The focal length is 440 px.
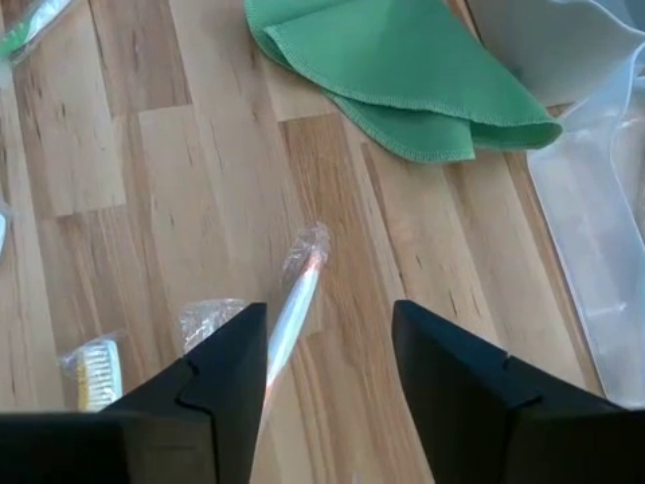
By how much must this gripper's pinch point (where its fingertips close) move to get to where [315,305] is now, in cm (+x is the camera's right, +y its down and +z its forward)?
(-0.8, 1.5, 11.9)

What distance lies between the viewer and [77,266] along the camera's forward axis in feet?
0.670

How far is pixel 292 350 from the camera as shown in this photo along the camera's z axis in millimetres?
220

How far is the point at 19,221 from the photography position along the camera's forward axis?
0.663 ft

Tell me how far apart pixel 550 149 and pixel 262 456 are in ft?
0.783

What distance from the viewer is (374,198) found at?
250 millimetres

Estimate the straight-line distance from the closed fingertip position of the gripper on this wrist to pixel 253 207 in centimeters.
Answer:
13.5

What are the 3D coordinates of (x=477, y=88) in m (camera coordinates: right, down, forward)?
(0.087, -0.087, 0.250)

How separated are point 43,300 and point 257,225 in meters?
0.109

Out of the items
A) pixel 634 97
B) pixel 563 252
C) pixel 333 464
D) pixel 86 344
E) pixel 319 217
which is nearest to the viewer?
pixel 86 344

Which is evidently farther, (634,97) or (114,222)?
(634,97)

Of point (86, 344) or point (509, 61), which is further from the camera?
point (509, 61)

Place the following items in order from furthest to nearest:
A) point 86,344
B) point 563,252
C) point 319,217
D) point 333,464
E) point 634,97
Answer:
point 634,97, point 563,252, point 319,217, point 333,464, point 86,344

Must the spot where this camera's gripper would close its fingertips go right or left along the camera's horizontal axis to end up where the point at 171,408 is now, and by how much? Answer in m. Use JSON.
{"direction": "left", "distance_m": 0.024}

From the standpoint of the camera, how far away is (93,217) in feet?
0.693

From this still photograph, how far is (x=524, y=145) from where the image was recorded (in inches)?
10.12

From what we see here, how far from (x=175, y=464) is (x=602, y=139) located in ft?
0.852

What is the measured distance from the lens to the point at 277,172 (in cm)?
24.0

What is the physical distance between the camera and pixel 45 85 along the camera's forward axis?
21.9 cm

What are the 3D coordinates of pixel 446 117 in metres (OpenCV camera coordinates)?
(0.068, -0.069, 0.243)

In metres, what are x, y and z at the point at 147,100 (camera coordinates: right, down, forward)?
(-0.096, -0.078, 0.231)

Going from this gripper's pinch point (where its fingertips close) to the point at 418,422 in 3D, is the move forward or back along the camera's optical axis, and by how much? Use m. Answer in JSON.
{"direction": "back", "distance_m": 0.019}

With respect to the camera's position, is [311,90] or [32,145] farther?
[311,90]

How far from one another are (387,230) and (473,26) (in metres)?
0.156

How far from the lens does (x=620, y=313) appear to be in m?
0.261

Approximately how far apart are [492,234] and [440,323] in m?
0.189

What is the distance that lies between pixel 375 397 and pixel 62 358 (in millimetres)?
154
